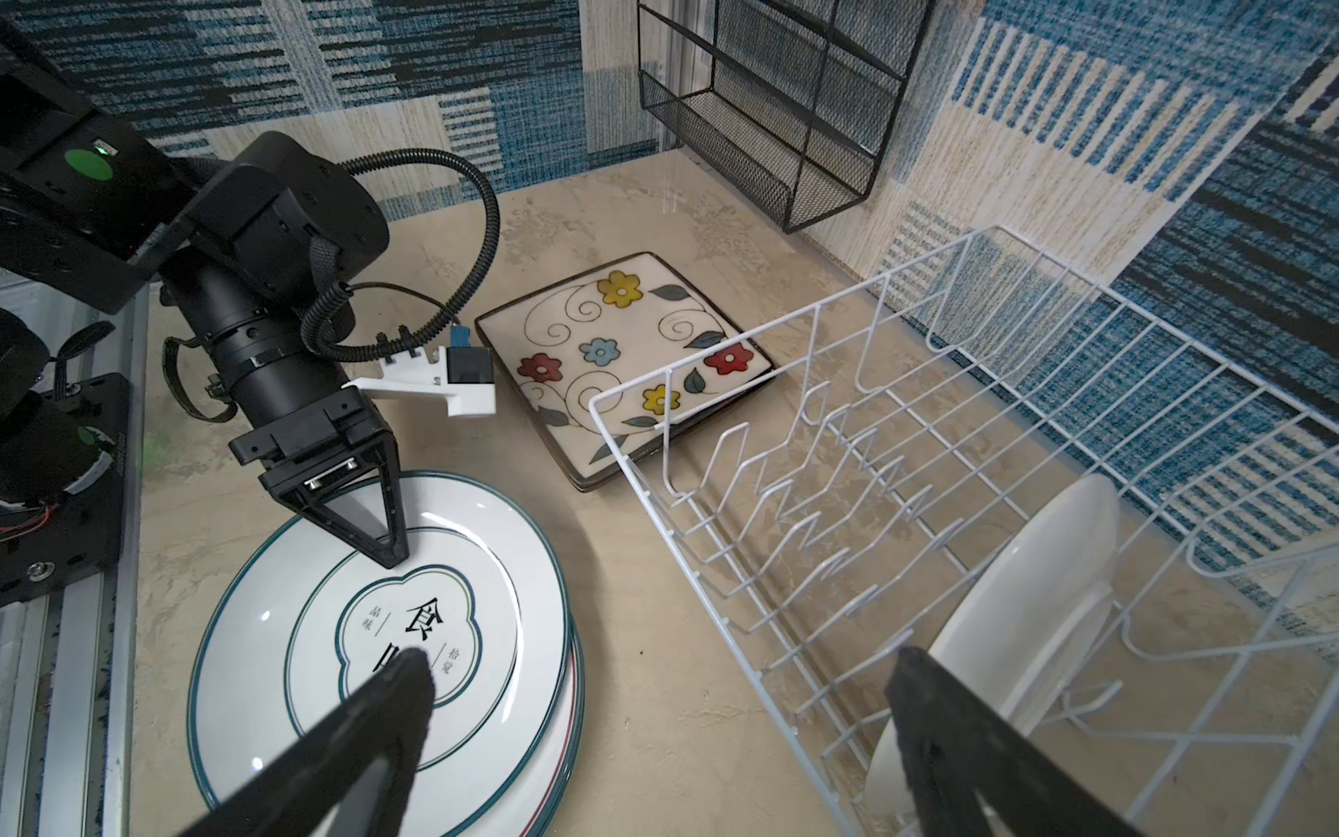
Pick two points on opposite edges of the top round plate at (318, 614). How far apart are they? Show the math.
Physical size ~ 21.7 cm
Edges: (209, 625), (563, 668)
Size in the image = sqrt((563 - 209)**2 + (668 - 625)**2) = 357 px
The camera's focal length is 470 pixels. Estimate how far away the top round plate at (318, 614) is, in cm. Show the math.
Distance = focal length * physical size / size in the image = 470 * 21.7 / 357 = 28.6 cm
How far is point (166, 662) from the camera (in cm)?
31.3
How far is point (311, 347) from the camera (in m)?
0.275
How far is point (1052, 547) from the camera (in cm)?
19.3
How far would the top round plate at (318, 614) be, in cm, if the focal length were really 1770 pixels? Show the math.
Distance = focal length * physical size / size in the image = 1770 * 21.7 / 357 = 107.6 cm
